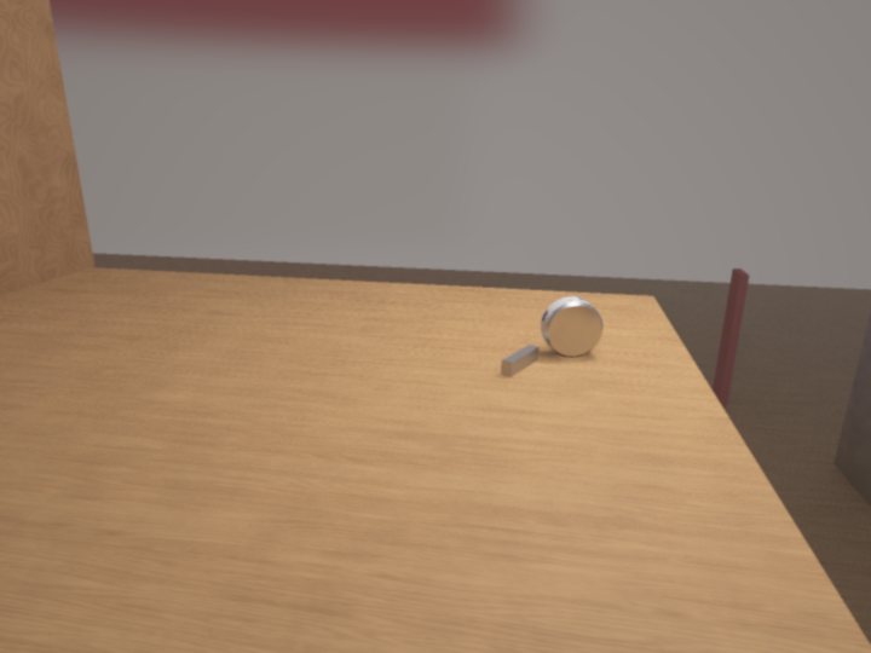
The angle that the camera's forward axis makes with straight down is 72°.
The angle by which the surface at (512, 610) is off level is 0°.
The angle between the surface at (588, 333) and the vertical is 0°.
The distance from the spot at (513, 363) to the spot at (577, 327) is 12 centimetres.
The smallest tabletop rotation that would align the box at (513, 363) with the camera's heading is 36°.
